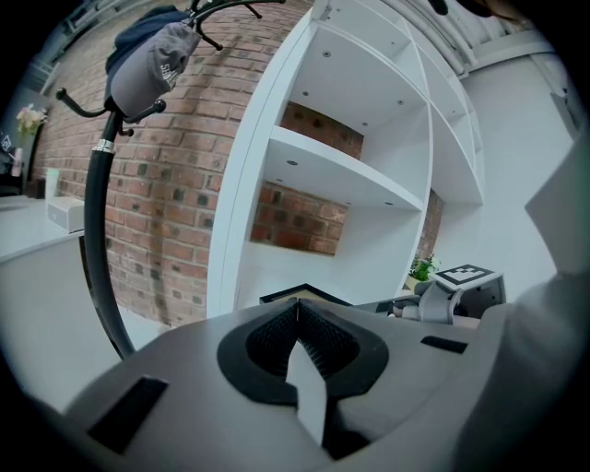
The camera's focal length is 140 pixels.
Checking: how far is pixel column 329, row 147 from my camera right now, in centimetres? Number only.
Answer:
13.2
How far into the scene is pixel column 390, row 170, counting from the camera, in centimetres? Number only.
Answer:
26.6
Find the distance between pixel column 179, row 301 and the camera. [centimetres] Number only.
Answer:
41.4
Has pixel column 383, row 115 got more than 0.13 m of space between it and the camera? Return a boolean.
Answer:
True
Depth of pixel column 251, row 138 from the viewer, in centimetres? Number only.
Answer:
11.2
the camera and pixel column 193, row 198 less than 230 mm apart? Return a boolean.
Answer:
False
